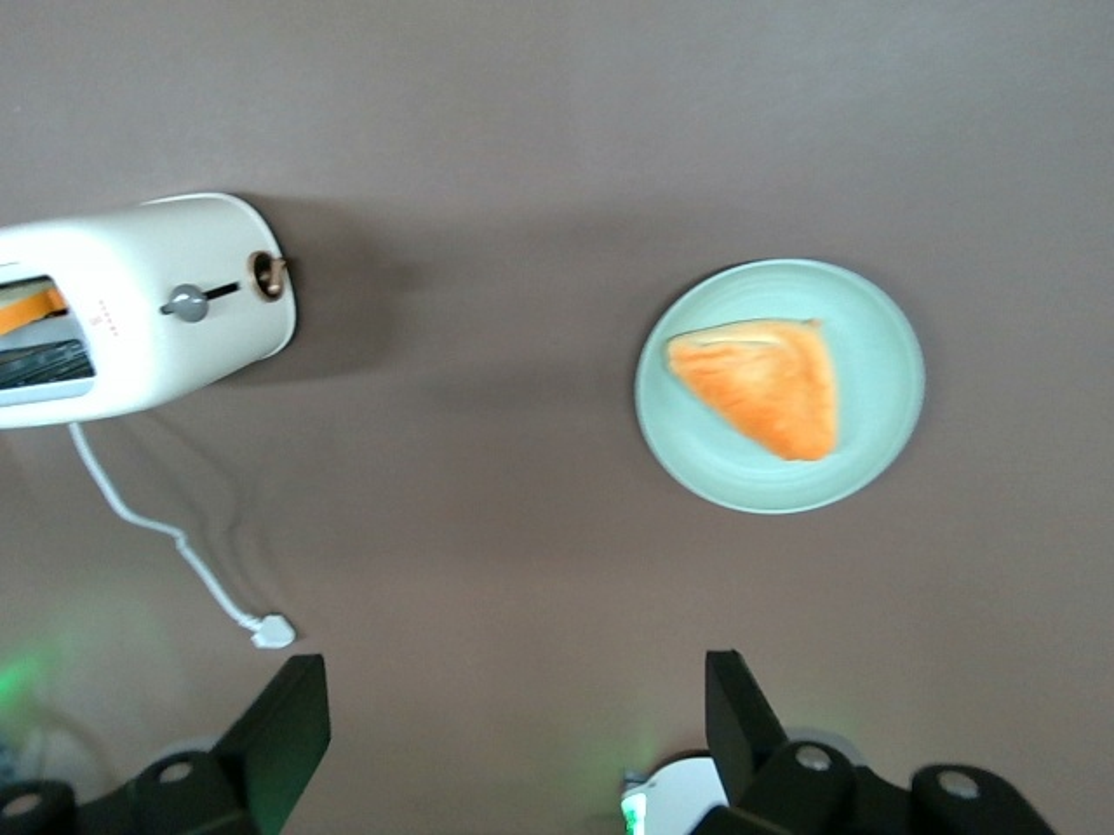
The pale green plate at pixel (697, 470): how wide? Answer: Close to 208 mm.
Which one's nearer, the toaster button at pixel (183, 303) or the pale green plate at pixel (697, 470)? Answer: Looks like the toaster button.
